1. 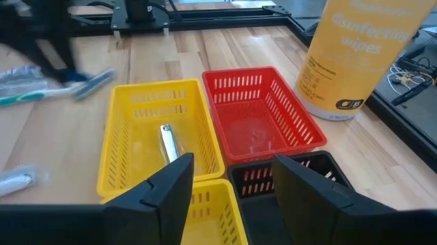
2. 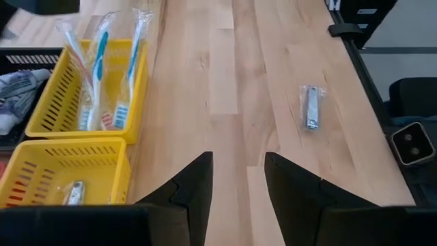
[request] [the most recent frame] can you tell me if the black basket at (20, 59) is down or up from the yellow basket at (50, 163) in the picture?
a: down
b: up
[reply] b
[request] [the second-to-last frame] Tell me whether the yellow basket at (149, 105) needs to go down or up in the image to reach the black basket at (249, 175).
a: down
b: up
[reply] a
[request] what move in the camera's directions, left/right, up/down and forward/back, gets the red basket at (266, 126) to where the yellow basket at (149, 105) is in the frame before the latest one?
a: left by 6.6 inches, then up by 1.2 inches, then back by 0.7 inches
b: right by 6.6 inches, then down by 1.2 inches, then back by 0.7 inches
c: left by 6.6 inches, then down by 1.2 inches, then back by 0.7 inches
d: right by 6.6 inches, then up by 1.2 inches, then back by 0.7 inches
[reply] a
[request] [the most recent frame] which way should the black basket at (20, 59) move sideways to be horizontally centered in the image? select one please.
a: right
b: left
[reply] a
